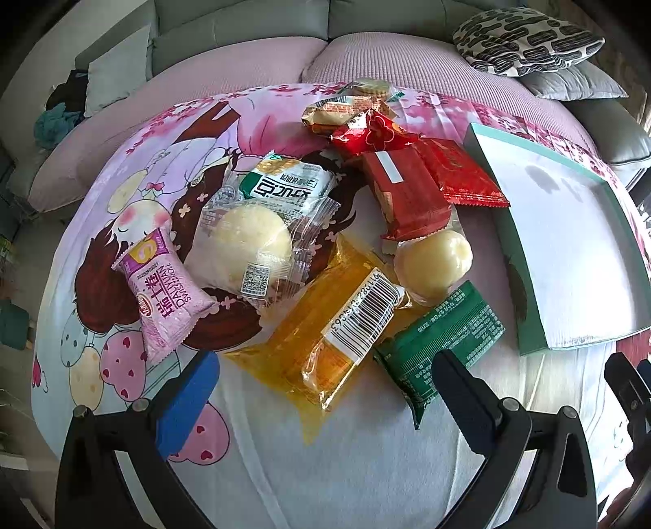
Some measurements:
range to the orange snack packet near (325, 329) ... 112 millimetres
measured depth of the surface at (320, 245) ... 177 millimetres
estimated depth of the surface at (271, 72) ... 371 millimetres
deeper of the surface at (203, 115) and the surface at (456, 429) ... the surface at (203, 115)
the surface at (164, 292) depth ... 138 millimetres
